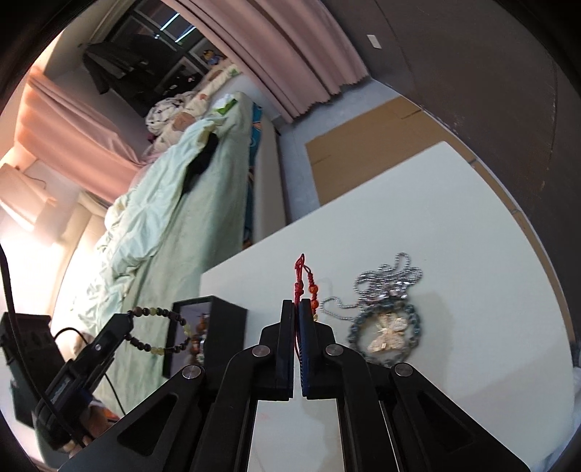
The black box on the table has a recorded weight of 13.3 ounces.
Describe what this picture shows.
A gripper reaches over a white table holding beaded jewellery and a black box, with a rumpled bed, pink curtains and a sheet of cardboard on the floor behind it.
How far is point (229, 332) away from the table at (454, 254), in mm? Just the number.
254
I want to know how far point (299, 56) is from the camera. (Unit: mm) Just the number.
1002
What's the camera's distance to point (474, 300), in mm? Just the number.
136
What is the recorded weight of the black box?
13.3 ounces
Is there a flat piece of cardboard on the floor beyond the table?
yes
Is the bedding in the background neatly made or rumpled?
rumpled
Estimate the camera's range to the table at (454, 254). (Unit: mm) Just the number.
163
